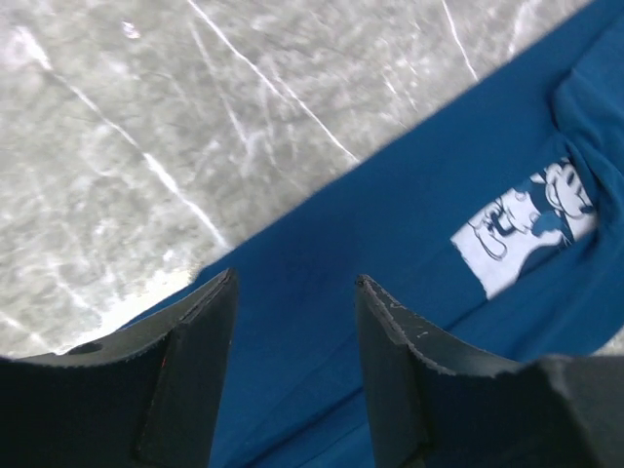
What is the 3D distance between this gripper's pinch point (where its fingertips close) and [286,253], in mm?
108

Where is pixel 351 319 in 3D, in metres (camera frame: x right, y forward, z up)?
(0.028, 0.263, -0.057)

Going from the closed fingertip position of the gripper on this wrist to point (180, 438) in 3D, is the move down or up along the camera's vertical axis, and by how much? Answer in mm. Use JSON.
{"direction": "down", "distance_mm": 29}

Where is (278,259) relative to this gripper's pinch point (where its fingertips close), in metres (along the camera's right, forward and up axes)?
(-0.016, 0.105, 0.002)

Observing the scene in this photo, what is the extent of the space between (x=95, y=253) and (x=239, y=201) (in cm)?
9.7

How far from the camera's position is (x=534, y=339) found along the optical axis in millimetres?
291

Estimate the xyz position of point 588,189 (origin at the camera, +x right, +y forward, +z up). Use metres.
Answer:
(0.235, 0.319, 0.040)

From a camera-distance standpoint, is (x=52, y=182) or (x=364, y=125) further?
(x=364, y=125)

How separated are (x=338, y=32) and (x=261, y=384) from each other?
0.851 ft

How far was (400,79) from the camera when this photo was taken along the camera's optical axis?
0.296m

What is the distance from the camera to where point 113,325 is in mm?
239

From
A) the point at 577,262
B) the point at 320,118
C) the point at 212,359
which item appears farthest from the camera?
the point at 577,262

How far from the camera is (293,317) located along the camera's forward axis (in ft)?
0.833

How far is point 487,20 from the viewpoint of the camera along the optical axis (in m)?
0.318

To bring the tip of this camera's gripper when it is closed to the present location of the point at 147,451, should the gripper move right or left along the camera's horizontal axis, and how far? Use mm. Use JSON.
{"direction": "left", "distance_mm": 26}

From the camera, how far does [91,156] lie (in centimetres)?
24.4

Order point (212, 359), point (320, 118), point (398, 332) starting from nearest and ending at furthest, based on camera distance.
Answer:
point (398, 332) < point (212, 359) < point (320, 118)

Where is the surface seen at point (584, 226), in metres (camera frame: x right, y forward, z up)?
(0.233, 0.320, 0.008)

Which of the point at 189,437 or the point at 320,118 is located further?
the point at 320,118

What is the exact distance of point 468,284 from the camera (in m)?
0.291

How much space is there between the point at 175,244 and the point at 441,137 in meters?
0.209

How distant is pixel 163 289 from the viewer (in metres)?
0.247

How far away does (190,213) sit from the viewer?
254 mm

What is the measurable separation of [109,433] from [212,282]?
2.80 inches

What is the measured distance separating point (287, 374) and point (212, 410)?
141 millimetres

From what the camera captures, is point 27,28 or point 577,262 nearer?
point 27,28

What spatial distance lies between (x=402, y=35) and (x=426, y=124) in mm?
75
